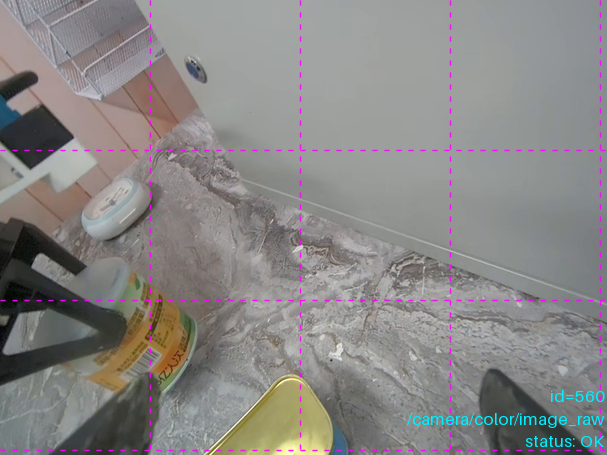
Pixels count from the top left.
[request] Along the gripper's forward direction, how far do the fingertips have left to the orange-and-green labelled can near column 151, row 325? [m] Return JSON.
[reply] {"result_m": 0.121}
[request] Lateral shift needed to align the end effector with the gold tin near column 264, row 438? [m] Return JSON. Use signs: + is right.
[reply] {"right_m": -0.029}
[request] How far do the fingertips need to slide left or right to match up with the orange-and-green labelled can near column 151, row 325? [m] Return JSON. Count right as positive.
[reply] {"right_m": -0.119}
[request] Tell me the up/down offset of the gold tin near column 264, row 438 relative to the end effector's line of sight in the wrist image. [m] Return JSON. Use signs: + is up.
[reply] {"up_m": -0.127}
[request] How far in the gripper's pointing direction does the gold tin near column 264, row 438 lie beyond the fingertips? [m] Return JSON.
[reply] {"result_m": 0.058}
